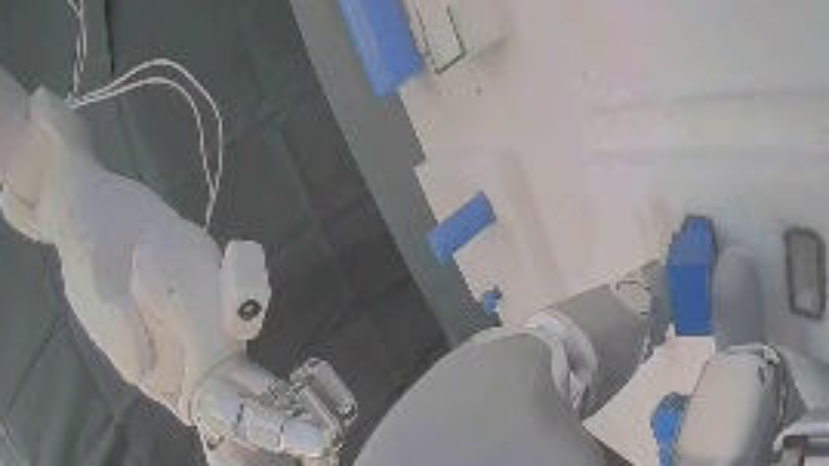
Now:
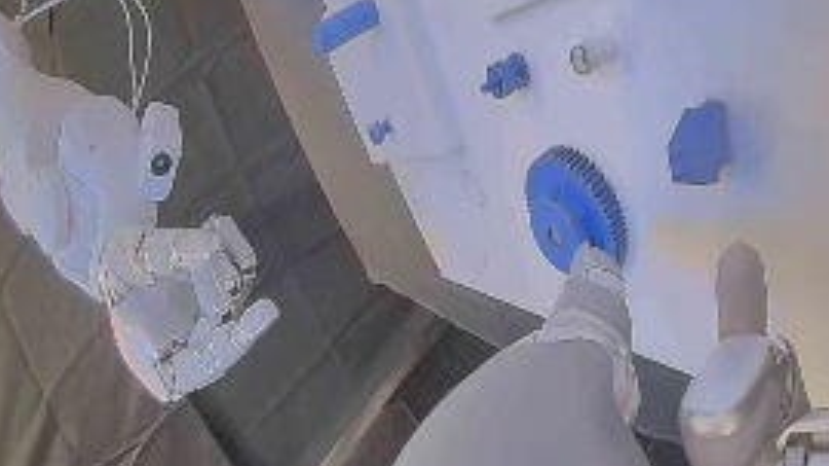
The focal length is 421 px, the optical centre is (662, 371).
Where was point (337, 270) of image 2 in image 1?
[410, 312]
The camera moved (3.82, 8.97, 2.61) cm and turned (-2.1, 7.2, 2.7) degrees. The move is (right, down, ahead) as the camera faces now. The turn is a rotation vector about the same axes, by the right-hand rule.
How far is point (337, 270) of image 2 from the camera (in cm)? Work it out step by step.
Same point in image 1: (410, 312)
Lens distortion: too large to triangulate
Estimated depth ≈ 97.8 cm
